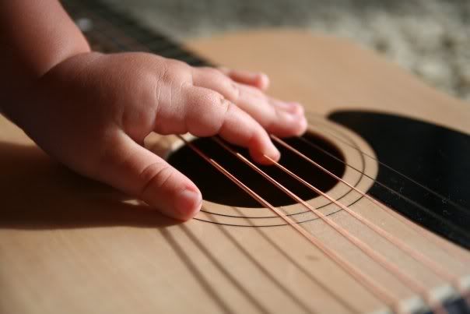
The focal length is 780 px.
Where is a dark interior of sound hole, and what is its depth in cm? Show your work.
Location: (256, 181)
Opposite edges: (170, 164), (343, 170)
Apparent size = √((343 − 170)² + (170 − 164)²) = 173 px
Physical size ≈ 8.5 cm
Depth = focal length × physical size / apparent size = 780 × 8.5 / 173 = 38.3 cm
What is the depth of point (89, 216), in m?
0.316
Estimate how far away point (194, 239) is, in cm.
30.3
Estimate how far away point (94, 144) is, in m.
0.317
